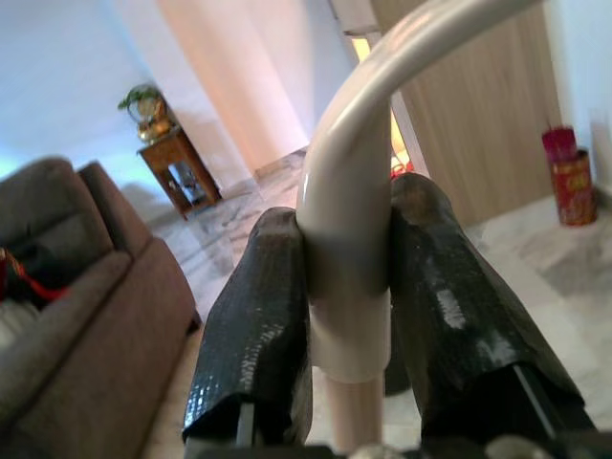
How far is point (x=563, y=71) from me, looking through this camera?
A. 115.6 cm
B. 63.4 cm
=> A
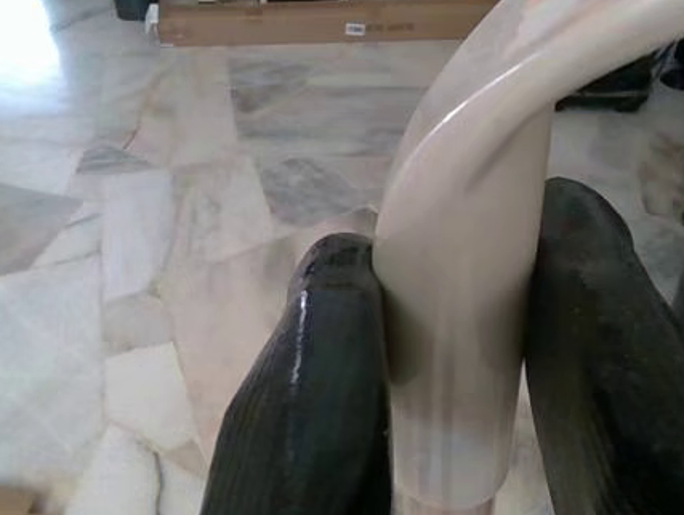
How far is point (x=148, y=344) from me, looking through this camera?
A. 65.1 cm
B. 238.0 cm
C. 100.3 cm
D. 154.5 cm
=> C
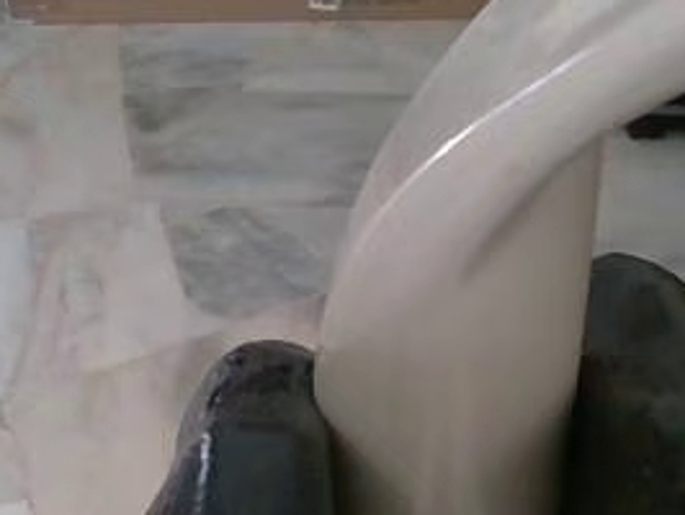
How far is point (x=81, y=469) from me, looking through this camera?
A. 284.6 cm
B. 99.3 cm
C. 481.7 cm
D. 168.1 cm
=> B
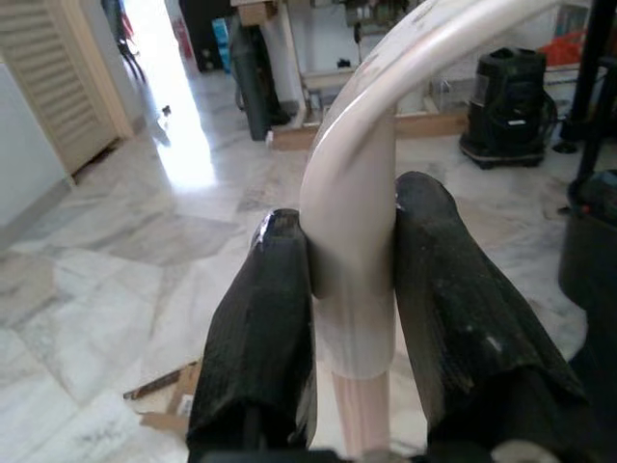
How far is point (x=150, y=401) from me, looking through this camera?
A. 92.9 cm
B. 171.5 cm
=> A
